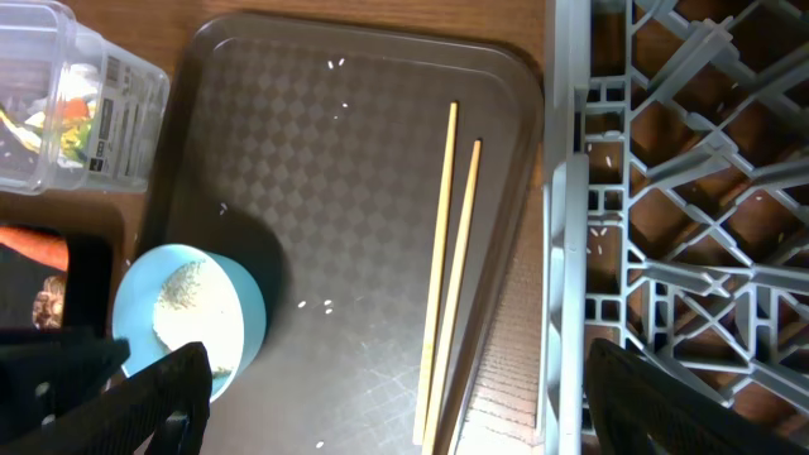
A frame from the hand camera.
**Suppose the carrot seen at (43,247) gets nudged to the left in the picture; would it end up more centred?**
no

**To put the carrot dead centre, is aiming the camera a bit more to the left the correct fix?**
yes

